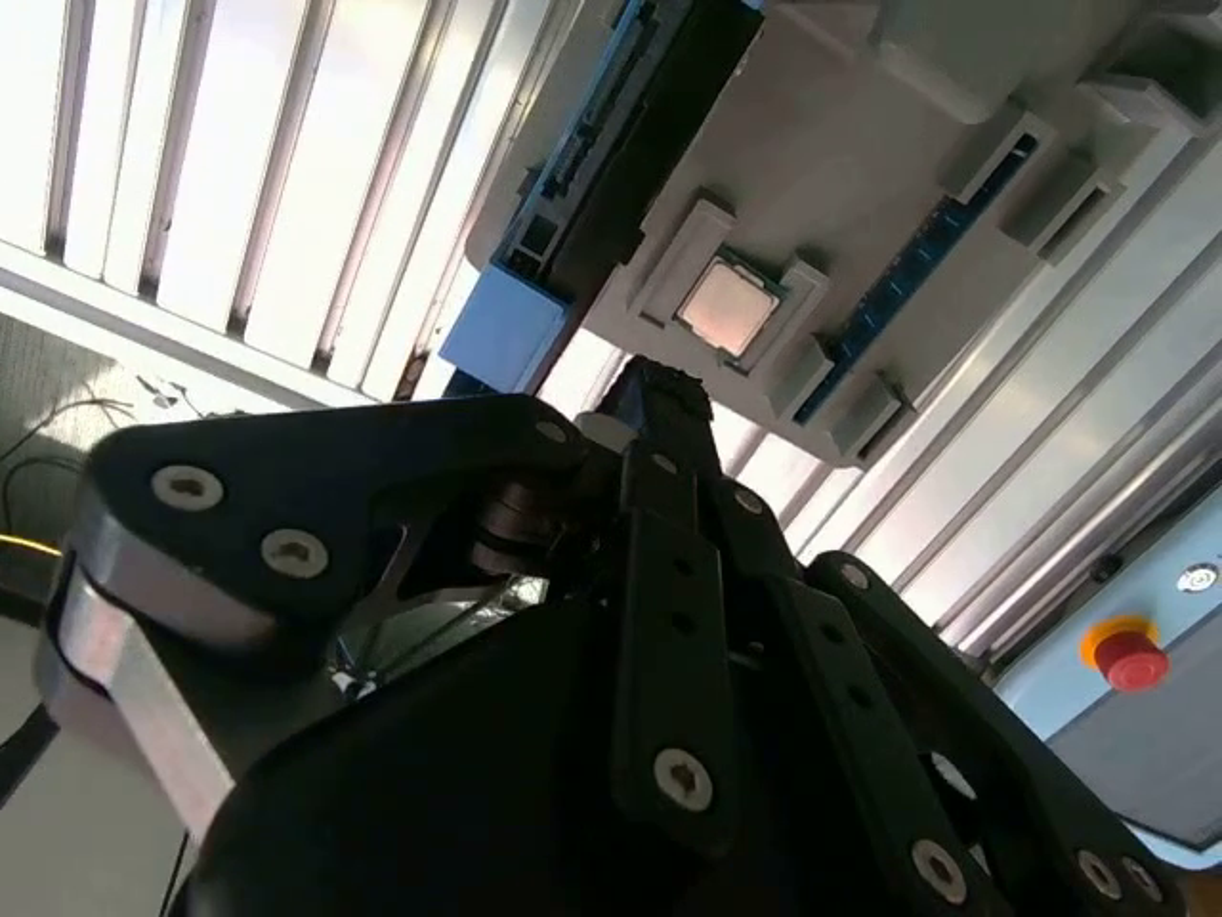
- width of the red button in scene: 31 millimeters
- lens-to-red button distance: 364 millimeters
